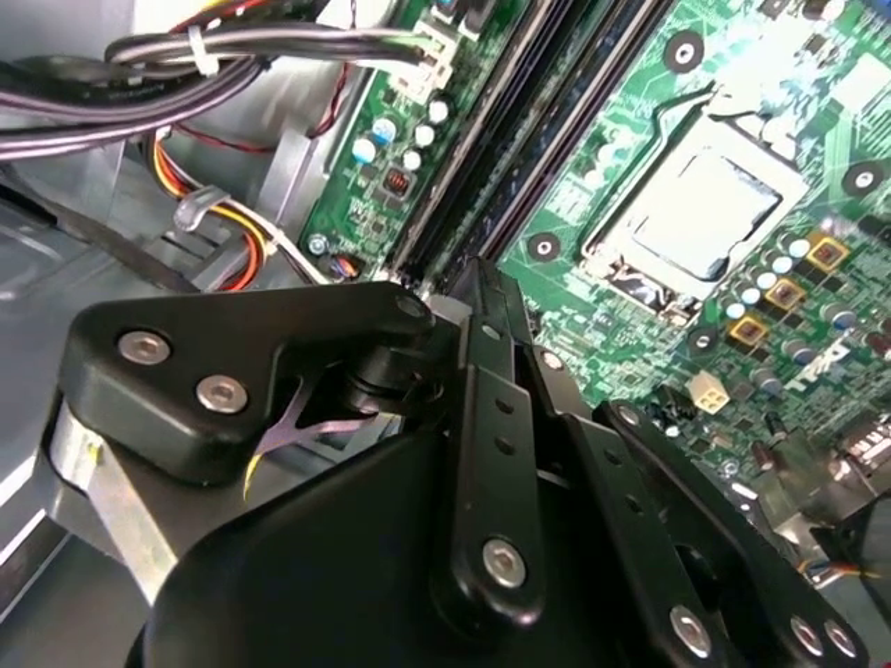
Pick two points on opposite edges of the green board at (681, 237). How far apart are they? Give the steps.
Physical size ≈ 12.4 cm
Endpoints: (518, 237), (874, 237)
Size in pixels = 874 − 518 = 356 px
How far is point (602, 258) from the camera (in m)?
0.201
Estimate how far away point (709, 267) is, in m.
0.197
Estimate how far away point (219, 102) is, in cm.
14.4
